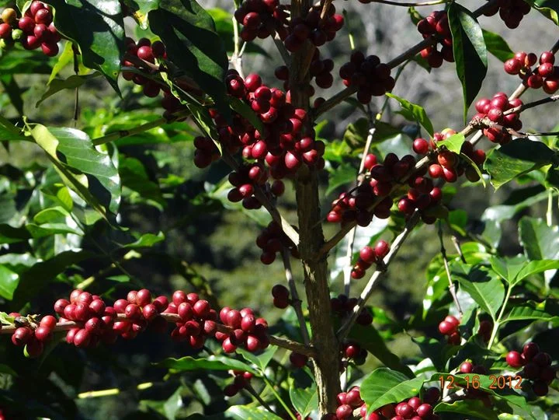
| 3D distance between the berry cluster on branch located at (442, 34) and the cluster of red berries located at (140, 319) | 16.0 inches. |
| camera range to the cluster of red berries located at (140, 319) | 42.8 inches. |
| the point at (555, 251) camera depth | 58.2 inches. |
| point-to-point distance the green leaf located at (468, 52)–the thin twig located at (377, 275) | 10.8 inches. |
| real distance the point at (243, 336) to the point at (268, 1) | 13.1 inches. |
| the thin twig located at (377, 275) z distance from camera | 48.0 inches. |
| the point at (243, 336) distance to camera | 44.5 inches. |
